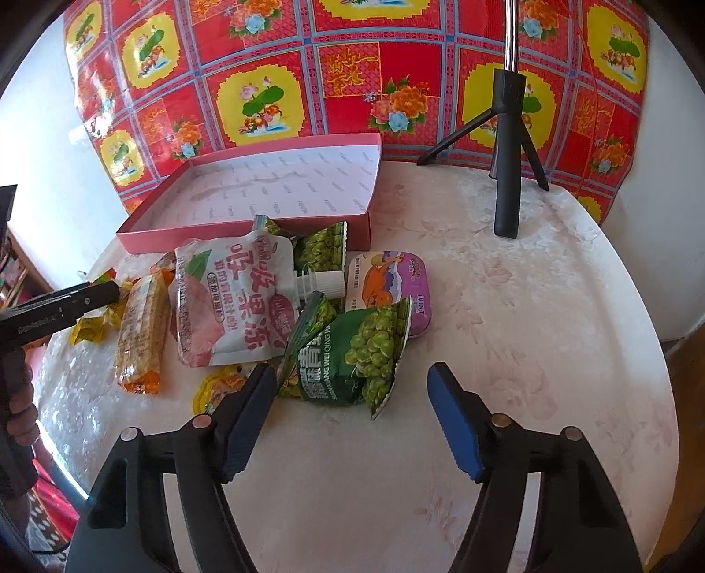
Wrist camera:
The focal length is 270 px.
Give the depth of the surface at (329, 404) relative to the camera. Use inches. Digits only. 5.0
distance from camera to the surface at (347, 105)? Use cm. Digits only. 24.9
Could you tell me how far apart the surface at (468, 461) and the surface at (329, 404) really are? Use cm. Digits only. 7.9
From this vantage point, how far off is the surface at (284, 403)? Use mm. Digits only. 130
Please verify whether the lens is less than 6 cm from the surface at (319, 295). No.
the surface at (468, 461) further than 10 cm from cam No.
